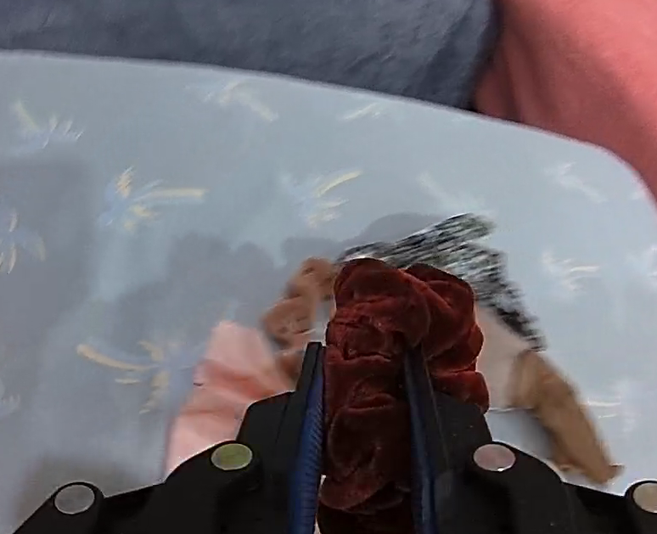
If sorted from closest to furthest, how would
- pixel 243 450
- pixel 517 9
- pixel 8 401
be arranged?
pixel 243 450
pixel 8 401
pixel 517 9

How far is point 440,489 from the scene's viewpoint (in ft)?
0.25

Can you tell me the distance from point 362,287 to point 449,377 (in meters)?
0.03

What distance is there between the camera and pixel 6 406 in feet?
0.61

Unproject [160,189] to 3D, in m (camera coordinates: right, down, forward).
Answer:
(-0.089, -0.040, 0.265)

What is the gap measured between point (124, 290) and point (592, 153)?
38.5cm

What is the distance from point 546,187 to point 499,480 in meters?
0.33

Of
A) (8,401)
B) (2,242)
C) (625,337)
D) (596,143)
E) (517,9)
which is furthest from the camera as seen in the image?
(517,9)

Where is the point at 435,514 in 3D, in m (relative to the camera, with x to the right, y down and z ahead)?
(0.015, 0.038, 0.071)

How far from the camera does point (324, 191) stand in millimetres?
292

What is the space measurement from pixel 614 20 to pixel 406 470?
0.61m

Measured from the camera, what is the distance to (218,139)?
29.3cm

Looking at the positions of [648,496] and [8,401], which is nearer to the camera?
[648,496]

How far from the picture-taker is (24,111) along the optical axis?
0.873 ft

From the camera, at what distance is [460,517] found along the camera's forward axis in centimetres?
7.1

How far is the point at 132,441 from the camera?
19.6cm

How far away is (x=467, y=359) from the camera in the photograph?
0.429 feet

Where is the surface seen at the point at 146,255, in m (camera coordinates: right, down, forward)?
(-0.088, -0.004, 0.243)

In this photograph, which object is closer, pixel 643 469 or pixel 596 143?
pixel 643 469

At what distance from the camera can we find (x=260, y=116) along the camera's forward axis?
311mm

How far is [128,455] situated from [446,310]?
145mm

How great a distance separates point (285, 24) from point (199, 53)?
94 mm
